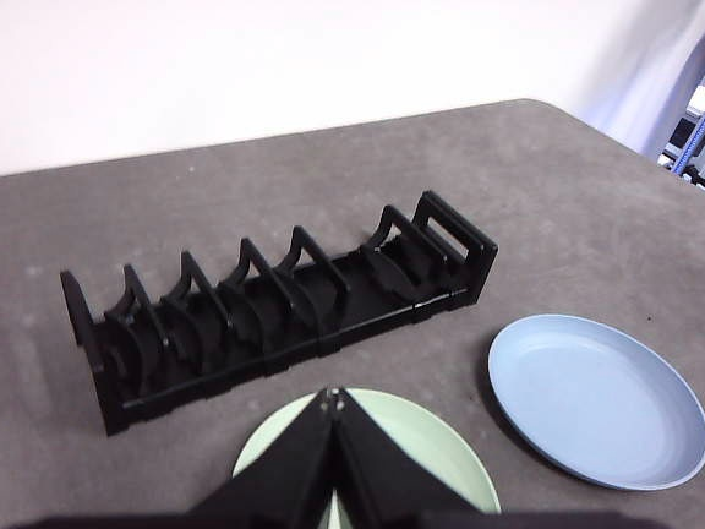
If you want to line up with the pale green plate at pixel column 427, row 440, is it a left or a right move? right
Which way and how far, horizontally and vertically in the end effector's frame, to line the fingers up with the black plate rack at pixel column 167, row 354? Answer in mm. left: 129 millimeters, down: 123 millimeters
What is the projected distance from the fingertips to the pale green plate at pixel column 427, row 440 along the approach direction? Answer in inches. 10.8 inches
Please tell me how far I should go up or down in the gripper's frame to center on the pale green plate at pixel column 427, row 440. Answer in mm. down: 203 millimeters
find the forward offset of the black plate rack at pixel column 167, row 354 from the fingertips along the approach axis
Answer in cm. 27.4 centimeters
